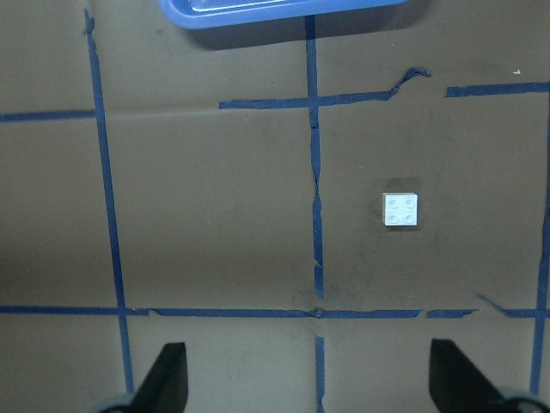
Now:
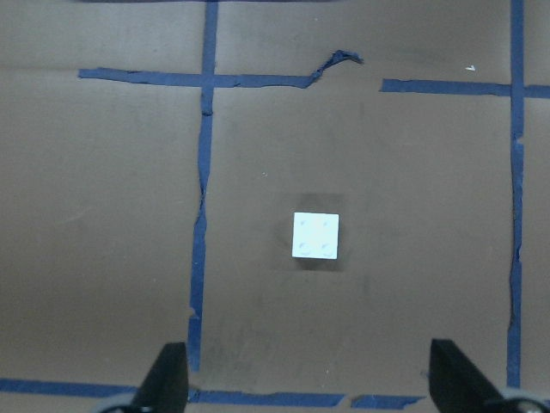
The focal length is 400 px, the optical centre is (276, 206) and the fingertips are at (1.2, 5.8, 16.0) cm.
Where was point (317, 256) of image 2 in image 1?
[403, 224]
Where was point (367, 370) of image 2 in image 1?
[437, 294]
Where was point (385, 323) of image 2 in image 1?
[450, 263]
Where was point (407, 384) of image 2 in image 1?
[466, 301]
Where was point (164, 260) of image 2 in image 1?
[294, 230]
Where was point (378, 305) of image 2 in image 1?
[445, 252]
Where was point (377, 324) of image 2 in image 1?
[444, 264]
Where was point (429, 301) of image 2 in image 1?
[482, 247]
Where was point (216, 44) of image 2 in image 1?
[316, 73]
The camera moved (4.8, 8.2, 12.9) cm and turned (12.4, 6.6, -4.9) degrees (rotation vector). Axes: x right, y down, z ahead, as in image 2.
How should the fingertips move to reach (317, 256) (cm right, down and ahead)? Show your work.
In image 1: (403, 224)
Lens distortion: small
Corrected for the turn = (403, 224) rotated by (-12.4, -6.6, 4.9) degrees = (352, 320)
Shift in y = 320 − 256 = 64 px
Pixels from centre = 320 − 206 = 114 px
Depth = (focal length × move down − pixels from centre × move ahead) ÷ shift = (400 × 8.2 − 114 × 12.9) ÷ 64 = (3280 − 1470.6) ÷ 64 = 1809.4 ÷ 64 = 28.3 cm
Right of the camera = (x − centre x) × depth ÷ focal length = (317 − 276) × 28.3 ÷ 400 = 2.9 cm
Down from the camera = (y − centre y) × depth ÷ focal length = (256 − 206) × 28.3 ÷ 400 = 3.5 cm
From the fingertips = (right, down, depth) − fingertips = (2.9, 3.5, 28.3) − (1.2, 5.8, 16.0) = (1.7, -2.3, 12.3) cm
Would the fingertips close on that exact spot? no
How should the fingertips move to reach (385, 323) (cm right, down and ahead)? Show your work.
In image 1: (450, 263)
Lens distortion: small
Corrected for the turn = (450, 263) rotated by (-12.4, -6.6, 4.9) degrees = (397, 364)
Shift in y = 364 − 323 = 41 px
Pixels from centre = 364 − 206 = 158 px
Depth = (focal length × move down − pixels from centre × move ahead) ÷ shift = (400 × 8.2 − 158 × 12.9) ÷ 41 = (3280 − 2038.2) ÷ 41 = 1241.8 ÷ 41 = 30.3 cm
Right of the camera = (x − centre x) × depth ÷ focal length = (385 − 276) × 30.3 ÷ 400 = 8.3 cm
Down from the camera = (y − centre y) × depth ÷ focal length = (323 − 206) × 30.3 ÷ 400 = 8.9 cm
From the fingertips = (right, down, depth) − fingertips = (8.3, 8.9, 30.3) − (1.2, 5.8, 16.0) = (7.1, 3.1, 14.3) cm
Would the fingertips close on that exact spot? no
